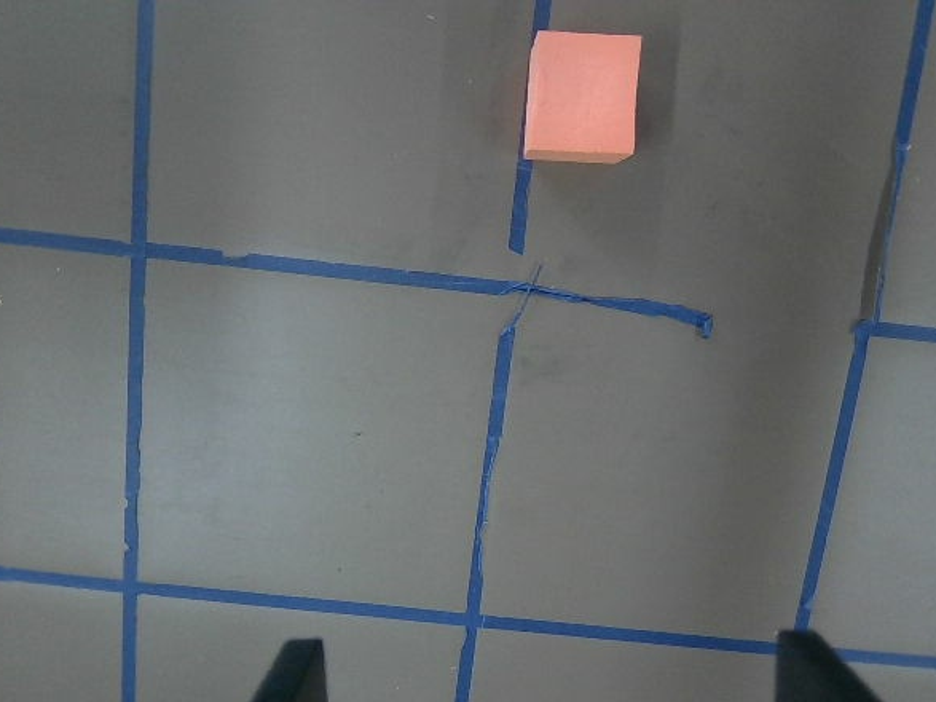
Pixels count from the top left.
Query: For the fingertips to meet the orange block at (581, 86), what sideways, vertical and forward/back shift is required in inches? Digits only. Positive means left and down and forward.
Result: [-1, -8, +11]
